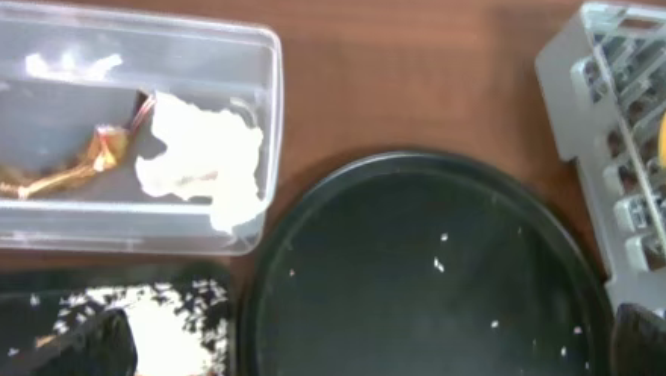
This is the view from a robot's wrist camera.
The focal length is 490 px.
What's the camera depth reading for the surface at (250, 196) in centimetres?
49 centimeters from the camera.
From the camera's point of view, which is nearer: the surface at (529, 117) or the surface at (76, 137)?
I'd say the surface at (76, 137).
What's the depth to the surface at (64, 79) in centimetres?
52 centimeters from the camera.
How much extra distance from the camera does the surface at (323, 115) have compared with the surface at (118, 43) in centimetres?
I'd say 9 centimeters.
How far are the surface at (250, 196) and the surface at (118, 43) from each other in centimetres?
My estimate is 19 centimeters.
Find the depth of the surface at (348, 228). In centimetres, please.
The camera is 50 centimeters from the surface at (348, 228).
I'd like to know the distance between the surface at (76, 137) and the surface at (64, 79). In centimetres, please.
7 centimeters or so.
